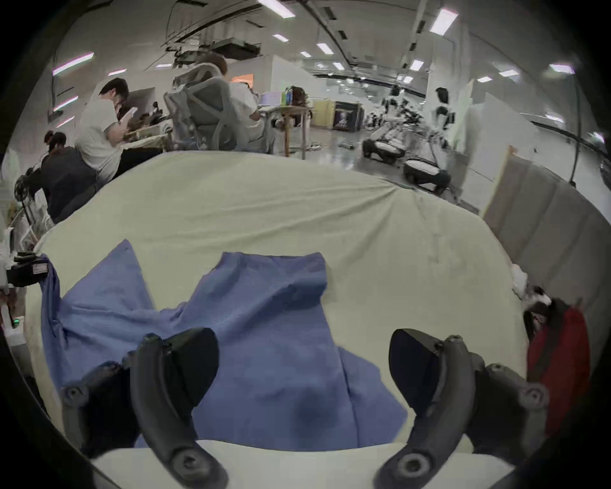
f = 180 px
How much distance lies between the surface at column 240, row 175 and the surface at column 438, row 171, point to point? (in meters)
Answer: About 2.539 m.
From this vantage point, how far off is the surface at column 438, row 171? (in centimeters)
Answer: About 189.7 cm.
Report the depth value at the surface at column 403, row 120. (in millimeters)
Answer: About 2284 mm.
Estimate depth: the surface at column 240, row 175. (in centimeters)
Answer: About 55.6 cm.
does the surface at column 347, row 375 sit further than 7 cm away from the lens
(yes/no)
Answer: Yes.
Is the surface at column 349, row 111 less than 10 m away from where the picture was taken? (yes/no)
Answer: Yes.
